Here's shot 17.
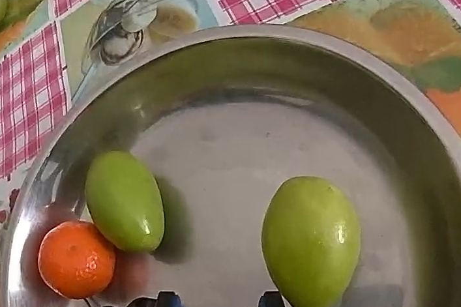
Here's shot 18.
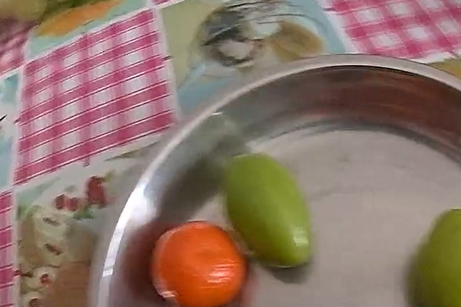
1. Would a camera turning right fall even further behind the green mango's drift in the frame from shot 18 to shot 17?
Yes.
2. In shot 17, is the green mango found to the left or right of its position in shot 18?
Left.
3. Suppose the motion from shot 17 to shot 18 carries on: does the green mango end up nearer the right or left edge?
Right.
